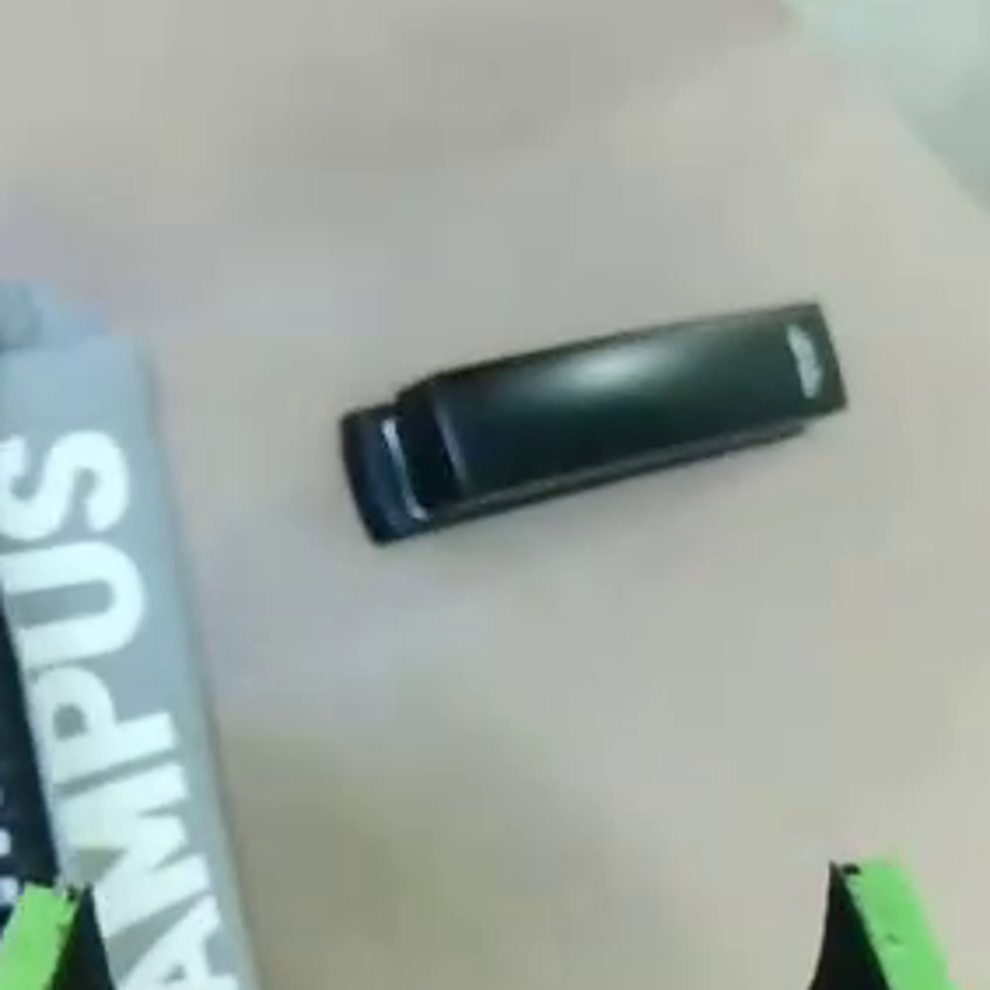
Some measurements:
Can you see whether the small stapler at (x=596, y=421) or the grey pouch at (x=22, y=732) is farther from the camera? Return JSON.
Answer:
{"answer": "small stapler"}
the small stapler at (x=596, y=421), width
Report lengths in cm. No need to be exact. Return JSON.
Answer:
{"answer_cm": 3}
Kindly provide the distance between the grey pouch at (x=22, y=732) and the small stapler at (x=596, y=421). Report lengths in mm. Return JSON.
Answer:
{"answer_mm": 134}
